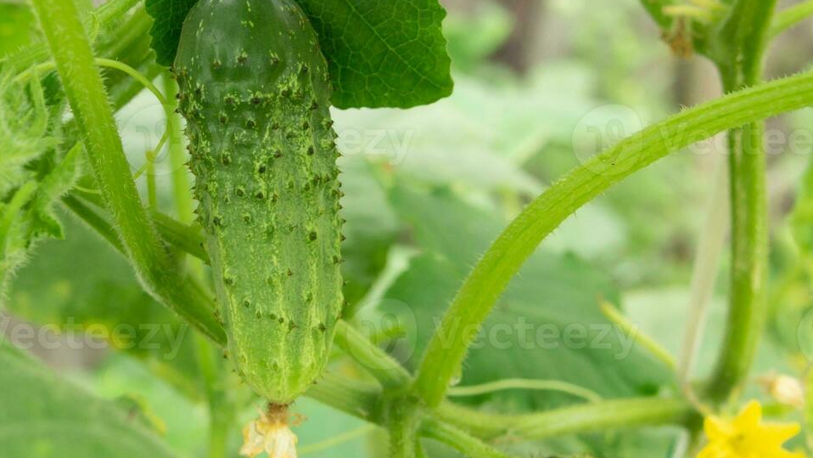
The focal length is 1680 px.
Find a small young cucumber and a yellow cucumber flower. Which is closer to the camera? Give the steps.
Small young cucumber: pixel (263, 183), depth: about 37.7 cm
Yellow cucumber flower: pixel (746, 442), depth: about 43.3 cm
Compare the depths: 37.7 < 43.3
Closer to the camera: small young cucumber
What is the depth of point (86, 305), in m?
0.538
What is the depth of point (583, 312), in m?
0.513
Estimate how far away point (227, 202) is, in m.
0.377
